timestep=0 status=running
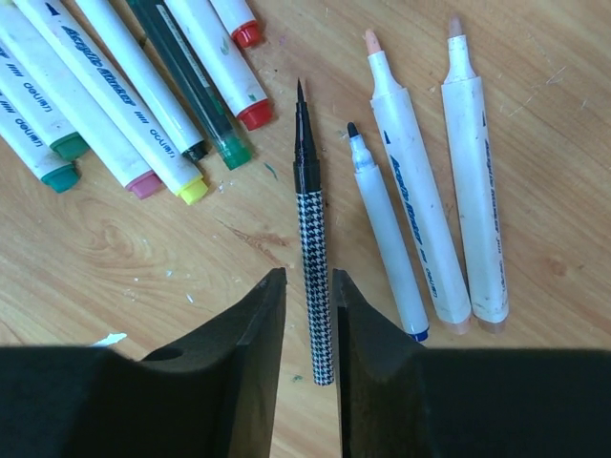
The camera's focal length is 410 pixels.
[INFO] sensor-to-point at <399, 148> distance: 13.5 cm.
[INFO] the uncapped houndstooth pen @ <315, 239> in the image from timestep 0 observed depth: 14.9 cm.
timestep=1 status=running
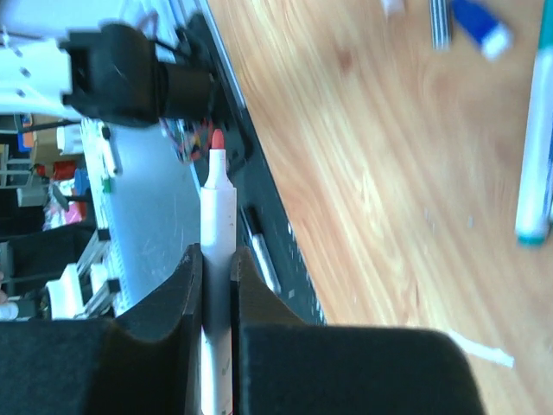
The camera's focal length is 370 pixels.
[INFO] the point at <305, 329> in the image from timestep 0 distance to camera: 17.6 cm.
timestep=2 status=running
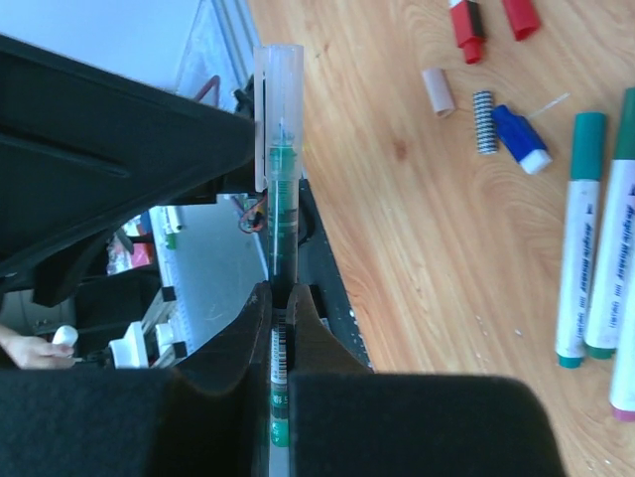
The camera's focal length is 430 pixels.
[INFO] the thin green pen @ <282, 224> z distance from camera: 13.4 cm.
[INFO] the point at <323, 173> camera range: 38.8 cm.
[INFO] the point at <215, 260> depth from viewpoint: 63.4 cm.
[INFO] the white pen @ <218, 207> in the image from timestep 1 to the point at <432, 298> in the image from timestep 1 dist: 17.5 cm.
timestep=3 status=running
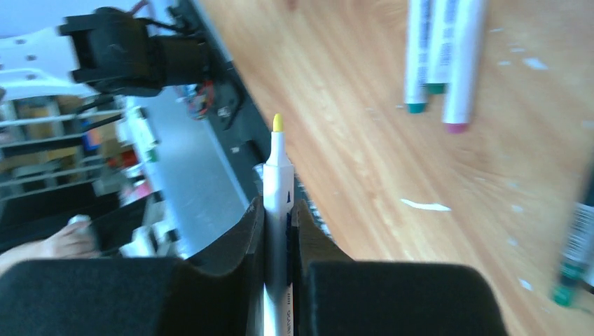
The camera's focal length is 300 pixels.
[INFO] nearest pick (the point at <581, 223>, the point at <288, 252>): The point at <288, 252>.
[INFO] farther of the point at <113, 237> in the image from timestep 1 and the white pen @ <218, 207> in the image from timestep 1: The point at <113, 237> in the image from timestep 1.
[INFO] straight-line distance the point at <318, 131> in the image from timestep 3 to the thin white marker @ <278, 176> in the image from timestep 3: 15.5 cm.
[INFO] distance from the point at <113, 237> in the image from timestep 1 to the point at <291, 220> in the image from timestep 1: 53.0 cm.
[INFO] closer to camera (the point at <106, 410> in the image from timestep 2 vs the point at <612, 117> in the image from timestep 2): The point at <106, 410> in the image from timestep 2.
